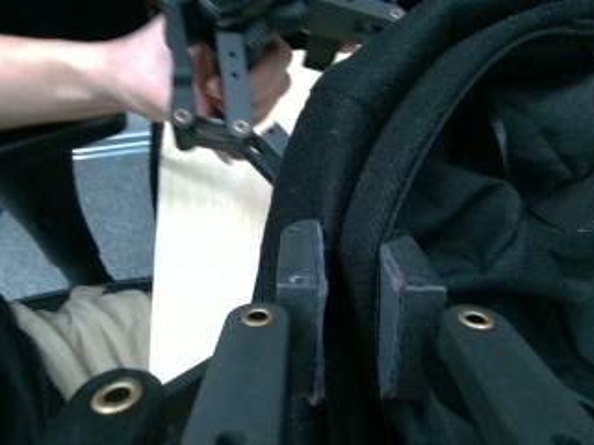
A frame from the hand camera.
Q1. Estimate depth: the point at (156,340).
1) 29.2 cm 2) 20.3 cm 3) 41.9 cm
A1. 1

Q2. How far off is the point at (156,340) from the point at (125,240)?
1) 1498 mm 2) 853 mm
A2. 2

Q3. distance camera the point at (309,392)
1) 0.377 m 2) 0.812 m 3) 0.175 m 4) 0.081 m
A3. 4

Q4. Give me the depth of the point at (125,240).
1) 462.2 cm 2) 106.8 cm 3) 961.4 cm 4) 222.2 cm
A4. 2

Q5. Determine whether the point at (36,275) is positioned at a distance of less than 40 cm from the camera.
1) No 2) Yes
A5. 1

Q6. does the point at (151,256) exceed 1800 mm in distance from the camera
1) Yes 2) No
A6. 2

